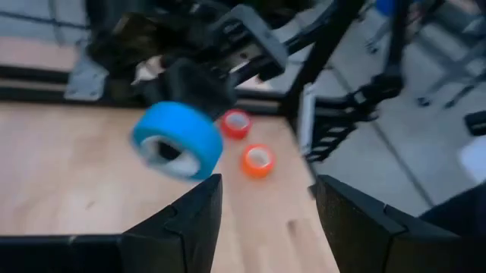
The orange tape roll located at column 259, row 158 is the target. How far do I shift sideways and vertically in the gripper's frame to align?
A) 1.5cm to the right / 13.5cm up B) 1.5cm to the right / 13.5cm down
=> B
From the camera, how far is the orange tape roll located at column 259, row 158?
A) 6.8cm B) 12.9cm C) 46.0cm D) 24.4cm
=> C
